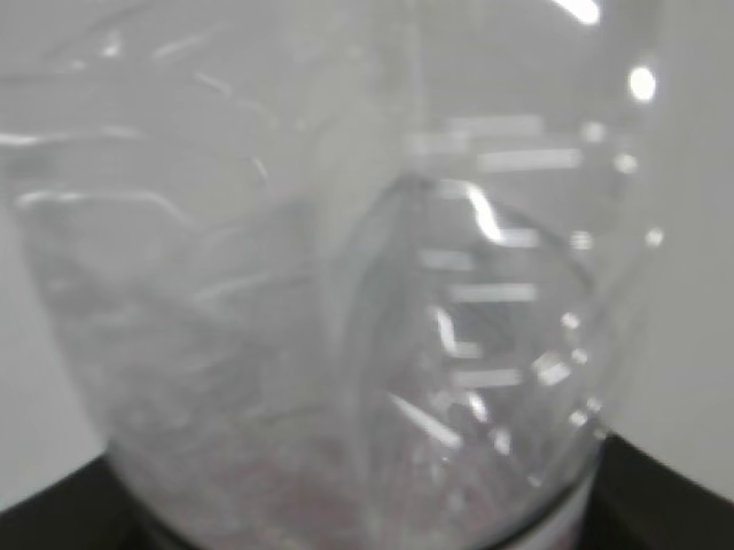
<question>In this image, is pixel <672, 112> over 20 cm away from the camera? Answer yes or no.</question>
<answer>yes</answer>
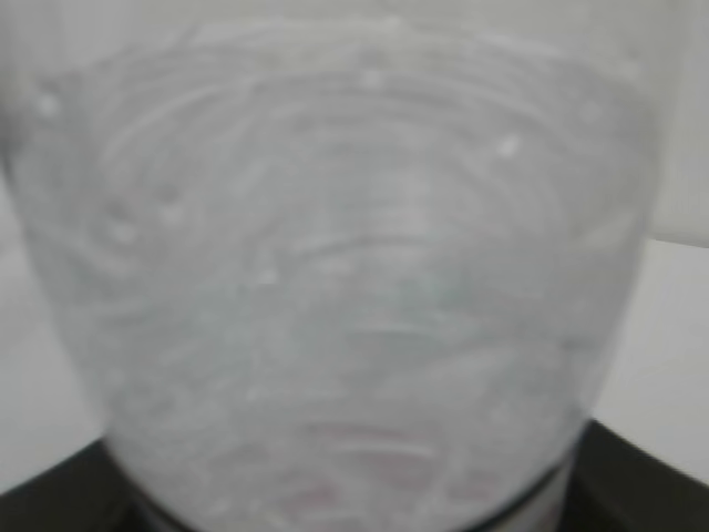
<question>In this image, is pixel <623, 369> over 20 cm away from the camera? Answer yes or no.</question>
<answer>yes</answer>
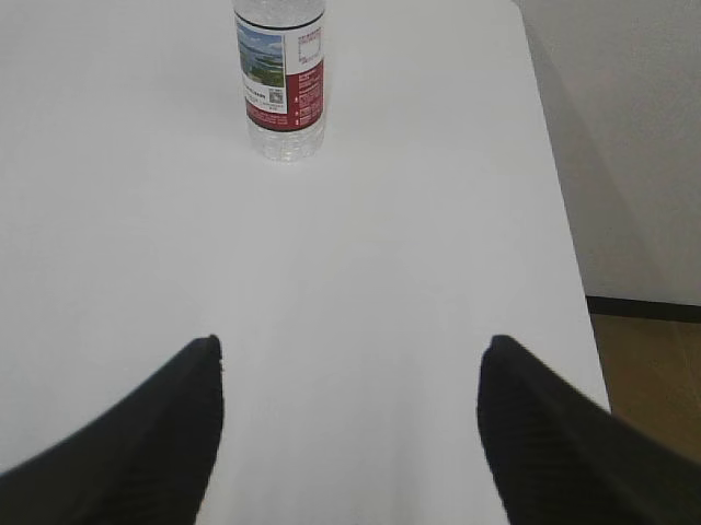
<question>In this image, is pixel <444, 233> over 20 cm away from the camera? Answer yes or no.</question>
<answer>yes</answer>
